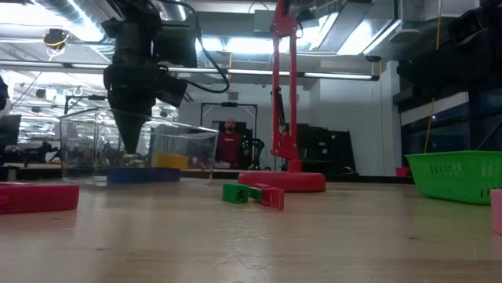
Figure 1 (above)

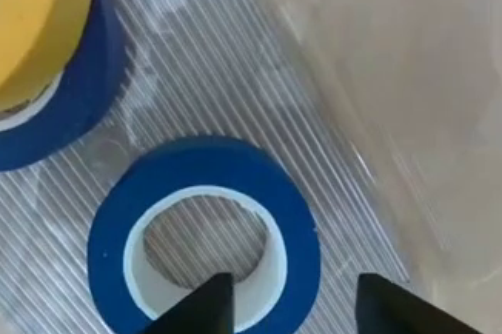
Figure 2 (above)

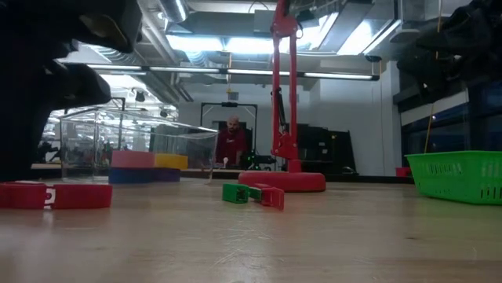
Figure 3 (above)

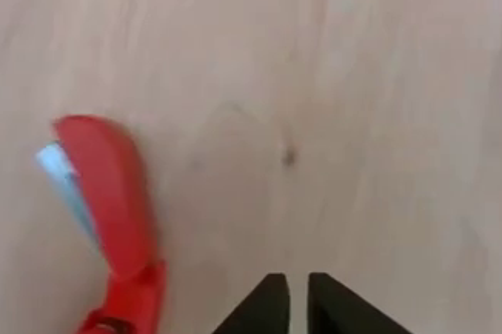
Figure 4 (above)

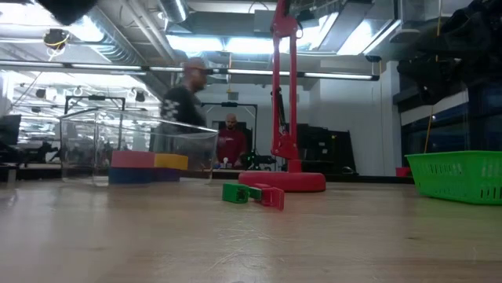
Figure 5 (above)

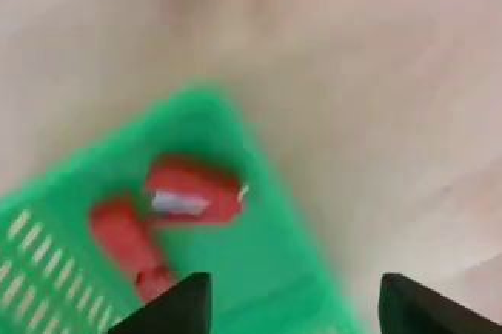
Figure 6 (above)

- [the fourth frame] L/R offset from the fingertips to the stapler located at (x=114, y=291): Left 4 cm
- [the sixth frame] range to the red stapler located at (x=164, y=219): 21 cm
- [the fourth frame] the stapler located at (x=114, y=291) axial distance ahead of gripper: 1 cm
